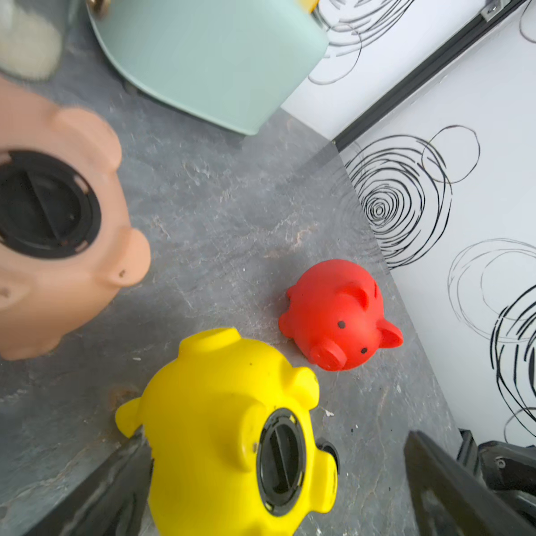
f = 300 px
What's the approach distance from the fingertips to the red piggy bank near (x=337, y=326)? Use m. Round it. 0.17 m
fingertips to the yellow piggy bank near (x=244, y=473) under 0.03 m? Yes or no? no
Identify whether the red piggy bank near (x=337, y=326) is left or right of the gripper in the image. right
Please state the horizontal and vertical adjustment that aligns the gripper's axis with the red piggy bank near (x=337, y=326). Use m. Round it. right 0.06 m / down 0.09 m
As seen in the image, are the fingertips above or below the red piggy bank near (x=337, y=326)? below
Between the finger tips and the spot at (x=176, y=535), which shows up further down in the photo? the spot at (x=176, y=535)
